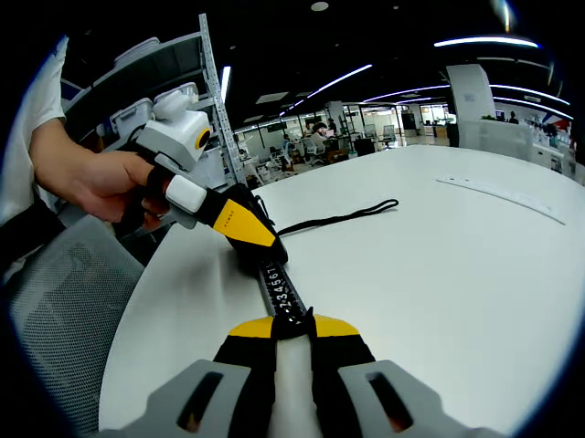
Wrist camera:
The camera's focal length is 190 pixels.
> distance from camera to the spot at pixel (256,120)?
Approximately 543.8 centimetres.
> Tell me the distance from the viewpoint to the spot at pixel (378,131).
Approximately 516.8 centimetres.
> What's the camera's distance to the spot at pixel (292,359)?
Approximately 10.1 centimetres.
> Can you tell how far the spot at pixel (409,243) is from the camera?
Approximately 17.2 centimetres.
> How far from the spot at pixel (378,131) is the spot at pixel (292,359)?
Approximately 648.8 centimetres.
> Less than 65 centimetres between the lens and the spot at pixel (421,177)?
Yes.
